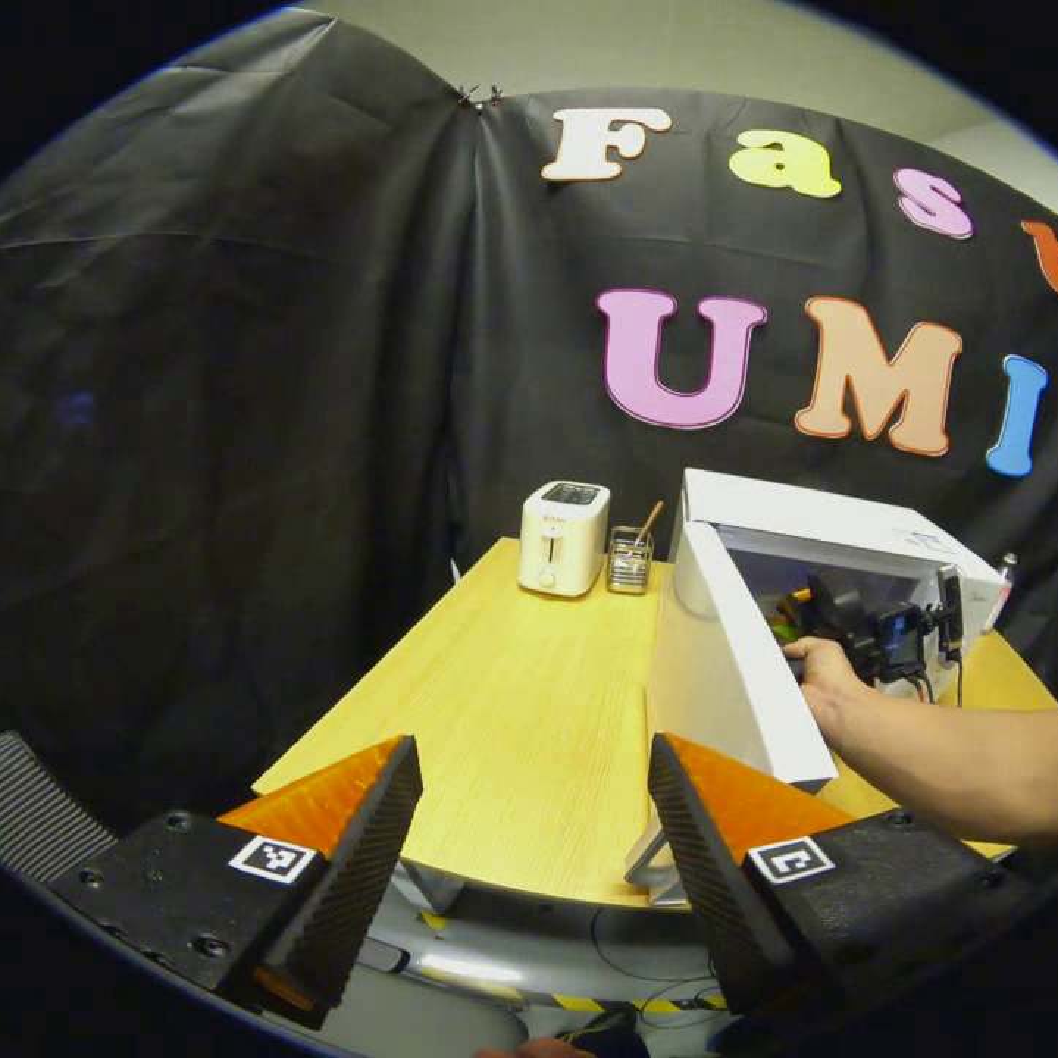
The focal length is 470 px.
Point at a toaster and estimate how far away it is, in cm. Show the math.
Pixel: (562, 537)
Opposite edges: (519, 531), (603, 544)
Span in pixels = √((603 − 519)² + (544 − 531)²) = 85 px
Physical span ≈ 13.0 cm
Distance = focal length × physical span / span in pixels = 470 × 13.0 / 85 = 71.9 cm
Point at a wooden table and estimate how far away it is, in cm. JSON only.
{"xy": [495, 720], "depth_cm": 45.5}
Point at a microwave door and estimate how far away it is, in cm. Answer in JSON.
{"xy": [731, 661], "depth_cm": 24.2}
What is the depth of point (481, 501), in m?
0.945
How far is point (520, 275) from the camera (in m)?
0.766
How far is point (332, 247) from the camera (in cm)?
49.5
